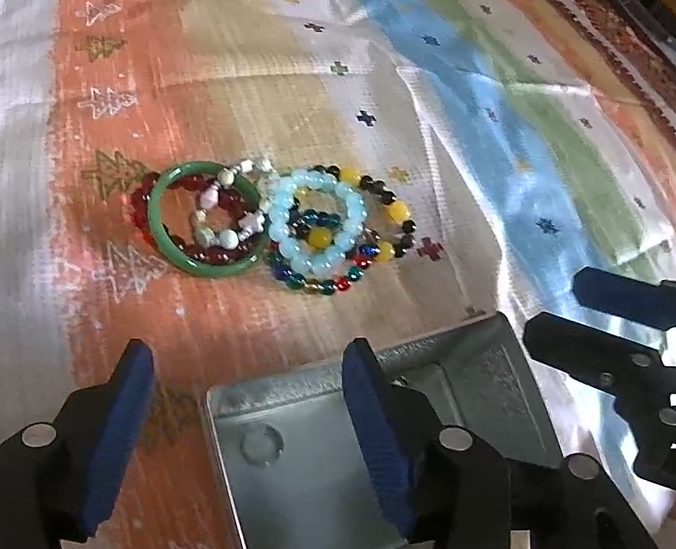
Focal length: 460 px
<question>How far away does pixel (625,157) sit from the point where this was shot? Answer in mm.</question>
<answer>about 485 mm</answer>
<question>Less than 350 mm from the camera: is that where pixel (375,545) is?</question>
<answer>yes</answer>
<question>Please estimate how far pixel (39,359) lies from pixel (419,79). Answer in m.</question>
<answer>about 0.369 m</answer>
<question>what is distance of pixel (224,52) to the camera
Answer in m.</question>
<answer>about 0.331 m</answer>
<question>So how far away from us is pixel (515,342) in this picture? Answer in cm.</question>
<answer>about 19.8 cm</answer>
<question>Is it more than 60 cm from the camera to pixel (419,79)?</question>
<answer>no</answer>
